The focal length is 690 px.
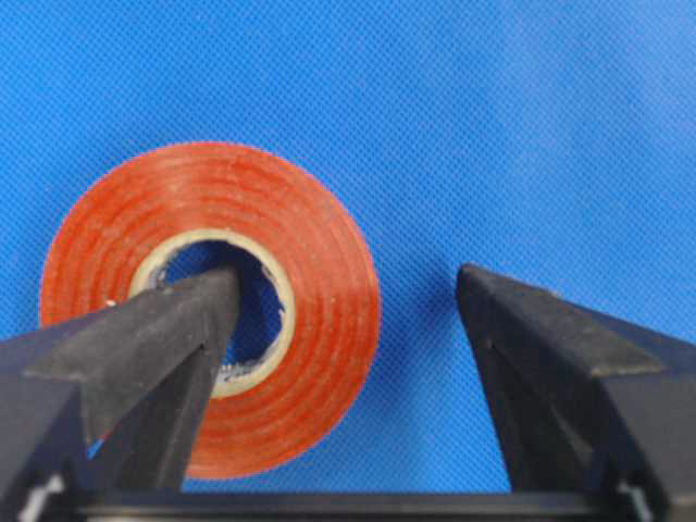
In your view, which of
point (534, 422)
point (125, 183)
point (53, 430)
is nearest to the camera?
point (53, 430)

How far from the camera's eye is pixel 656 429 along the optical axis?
0.09 metres

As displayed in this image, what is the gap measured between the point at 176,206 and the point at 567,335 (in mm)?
91

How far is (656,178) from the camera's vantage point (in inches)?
7.08

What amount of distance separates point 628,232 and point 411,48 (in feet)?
0.24

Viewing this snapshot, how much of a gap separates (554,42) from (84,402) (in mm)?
144

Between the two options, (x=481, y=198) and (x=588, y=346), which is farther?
(x=481, y=198)

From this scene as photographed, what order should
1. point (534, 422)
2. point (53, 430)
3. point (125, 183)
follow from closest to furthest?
1. point (53, 430)
2. point (534, 422)
3. point (125, 183)

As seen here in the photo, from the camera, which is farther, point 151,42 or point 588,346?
point 151,42

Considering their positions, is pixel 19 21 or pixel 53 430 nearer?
pixel 53 430

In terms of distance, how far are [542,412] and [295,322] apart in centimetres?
5.8

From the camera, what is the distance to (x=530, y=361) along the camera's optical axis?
11.4cm

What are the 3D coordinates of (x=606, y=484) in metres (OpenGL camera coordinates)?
(0.034, -0.029, -0.087)

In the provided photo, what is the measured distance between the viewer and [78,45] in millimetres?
173

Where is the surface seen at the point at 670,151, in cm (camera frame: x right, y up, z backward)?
(8.7, 2.7, -18.0)

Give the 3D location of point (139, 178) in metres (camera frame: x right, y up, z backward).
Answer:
(-0.045, 0.018, -0.158)

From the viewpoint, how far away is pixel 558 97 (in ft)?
0.58

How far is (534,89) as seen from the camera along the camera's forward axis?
0.584ft

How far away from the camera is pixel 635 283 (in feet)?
0.60

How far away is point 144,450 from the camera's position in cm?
12.9

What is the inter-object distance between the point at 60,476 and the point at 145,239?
0.249 ft

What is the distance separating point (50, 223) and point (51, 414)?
96 mm

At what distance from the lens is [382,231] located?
0.18 m
